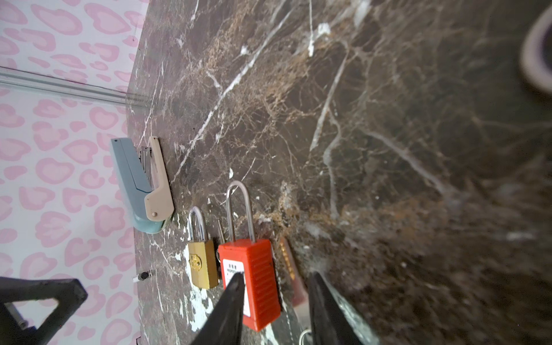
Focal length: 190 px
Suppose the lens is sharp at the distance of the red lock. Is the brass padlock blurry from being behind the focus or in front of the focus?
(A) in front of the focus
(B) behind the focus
B
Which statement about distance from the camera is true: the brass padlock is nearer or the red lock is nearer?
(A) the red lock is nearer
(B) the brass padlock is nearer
A
